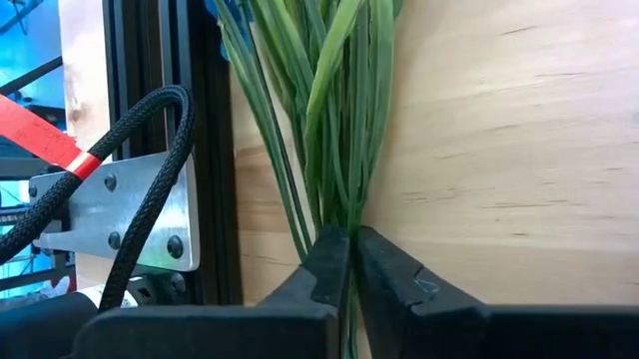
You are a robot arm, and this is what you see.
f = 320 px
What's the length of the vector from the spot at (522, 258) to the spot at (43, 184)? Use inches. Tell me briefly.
About 9.9 inches, straight-line.
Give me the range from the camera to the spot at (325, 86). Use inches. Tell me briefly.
Around 4.0 inches.
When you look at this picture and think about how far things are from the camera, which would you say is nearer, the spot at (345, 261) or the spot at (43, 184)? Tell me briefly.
The spot at (345, 261) is closer.
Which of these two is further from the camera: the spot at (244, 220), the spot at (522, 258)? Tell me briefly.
The spot at (244, 220), I'd say.
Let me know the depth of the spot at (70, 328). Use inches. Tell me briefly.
Estimated at 4.3 inches.
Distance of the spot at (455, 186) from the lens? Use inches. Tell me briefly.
Looks like 3.7 inches.
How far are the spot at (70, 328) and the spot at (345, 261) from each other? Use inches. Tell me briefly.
~4.0 inches
